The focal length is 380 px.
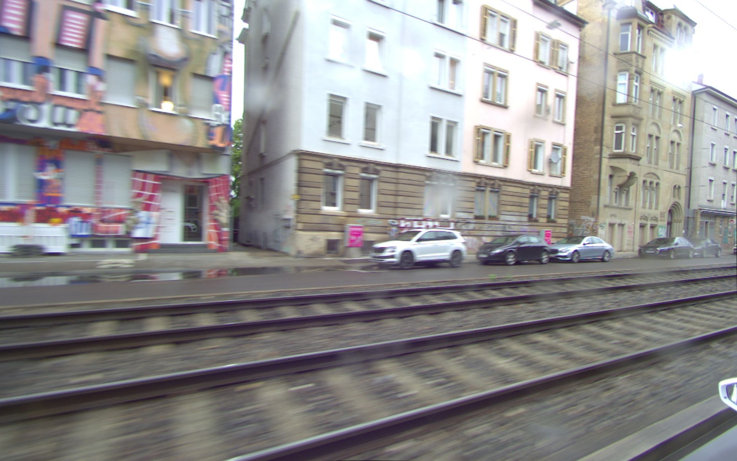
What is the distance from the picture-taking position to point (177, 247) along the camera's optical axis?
16.0m

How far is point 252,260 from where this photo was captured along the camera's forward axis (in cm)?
1483

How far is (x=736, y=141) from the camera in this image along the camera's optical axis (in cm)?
4144

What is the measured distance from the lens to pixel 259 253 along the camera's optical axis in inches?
661

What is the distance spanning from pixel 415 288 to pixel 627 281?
7758 millimetres

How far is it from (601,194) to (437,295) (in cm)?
2591

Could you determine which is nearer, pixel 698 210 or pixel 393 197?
pixel 393 197

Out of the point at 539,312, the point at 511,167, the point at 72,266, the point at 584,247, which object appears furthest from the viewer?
the point at 511,167

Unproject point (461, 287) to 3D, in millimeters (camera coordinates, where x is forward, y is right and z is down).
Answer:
(9076, 2174, 1253)

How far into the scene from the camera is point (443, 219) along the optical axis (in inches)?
810

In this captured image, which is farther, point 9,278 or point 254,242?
point 254,242

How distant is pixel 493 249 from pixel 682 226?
30.3m

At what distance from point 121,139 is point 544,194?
23592mm

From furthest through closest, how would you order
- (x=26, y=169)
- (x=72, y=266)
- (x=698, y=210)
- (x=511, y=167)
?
(x=698, y=210) → (x=511, y=167) → (x=26, y=169) → (x=72, y=266)

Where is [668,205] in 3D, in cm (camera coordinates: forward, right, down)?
(3449, 2717, -245)

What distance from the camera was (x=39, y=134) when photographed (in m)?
13.7

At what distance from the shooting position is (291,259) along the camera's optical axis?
15638mm

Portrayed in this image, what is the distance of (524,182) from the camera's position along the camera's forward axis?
24041 mm

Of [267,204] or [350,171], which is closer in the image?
[350,171]

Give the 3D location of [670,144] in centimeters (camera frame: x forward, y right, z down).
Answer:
(3336, 2637, -750)

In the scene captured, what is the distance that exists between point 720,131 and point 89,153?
53.4m

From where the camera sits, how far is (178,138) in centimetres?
1509

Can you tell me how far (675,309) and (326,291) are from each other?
721 centimetres
